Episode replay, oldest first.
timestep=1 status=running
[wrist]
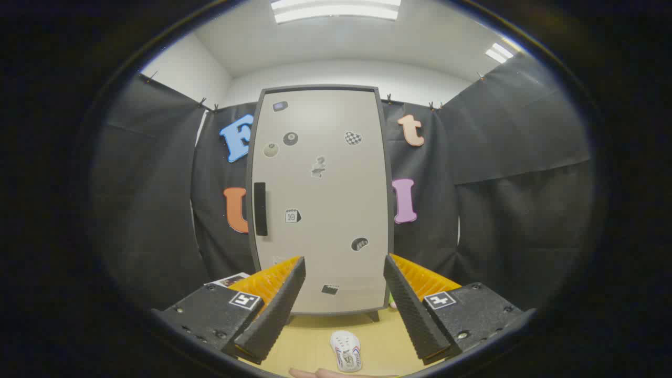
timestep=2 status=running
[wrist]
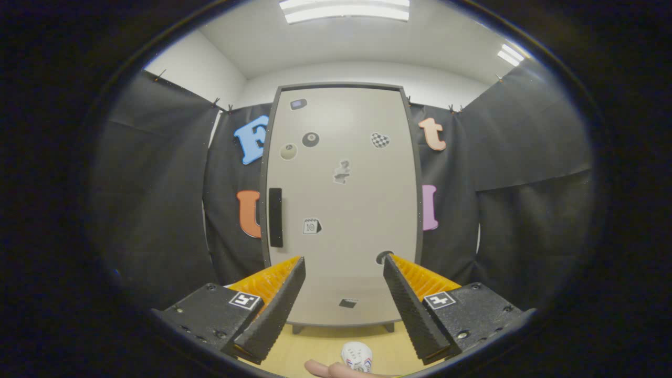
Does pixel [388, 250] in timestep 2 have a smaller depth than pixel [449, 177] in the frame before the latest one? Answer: yes
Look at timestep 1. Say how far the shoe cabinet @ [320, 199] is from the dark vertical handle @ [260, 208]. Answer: ~14.8 cm
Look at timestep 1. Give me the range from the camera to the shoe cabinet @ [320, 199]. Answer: ~41.3 cm
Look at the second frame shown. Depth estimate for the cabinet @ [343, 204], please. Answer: ~36.8 cm
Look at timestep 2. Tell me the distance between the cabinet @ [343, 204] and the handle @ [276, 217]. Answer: ~14.8 cm
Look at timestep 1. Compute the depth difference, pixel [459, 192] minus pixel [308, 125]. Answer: ~63.4 cm
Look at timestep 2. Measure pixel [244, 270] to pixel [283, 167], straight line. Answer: ~87.0 cm
